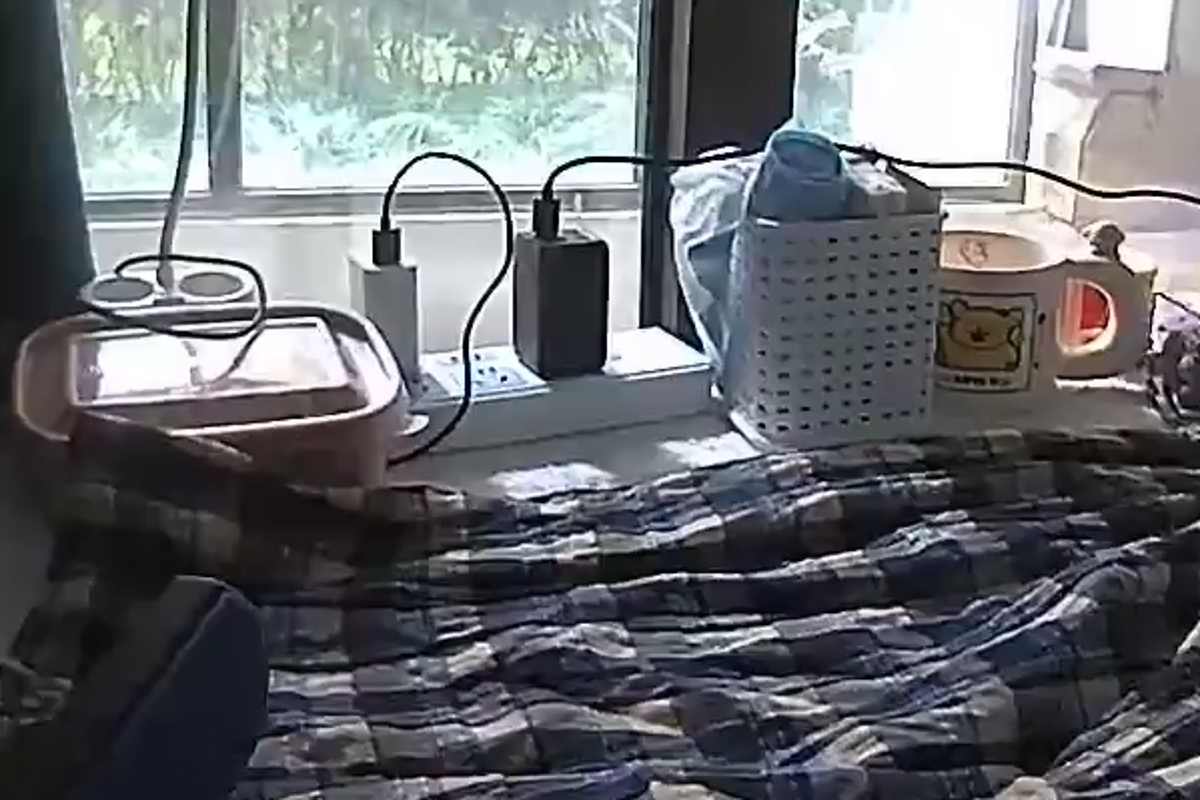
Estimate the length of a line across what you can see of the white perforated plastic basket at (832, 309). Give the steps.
Real size ~ 10.0 cm
Edges: (730, 326), (936, 326)
Size in the image = 936 - 730 = 206 px
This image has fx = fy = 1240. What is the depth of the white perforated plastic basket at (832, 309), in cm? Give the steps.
Distance = focal length * real size / size in the image = 1240 * 10.0 / 206 = 60.2 cm
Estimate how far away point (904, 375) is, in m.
0.596
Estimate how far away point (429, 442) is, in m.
0.544
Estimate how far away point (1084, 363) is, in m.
0.663
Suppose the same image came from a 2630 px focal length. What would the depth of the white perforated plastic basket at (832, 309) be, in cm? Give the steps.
Distance = focal length * real size / size in the image = 2630 * 10.0 / 206 = 127.7 cm
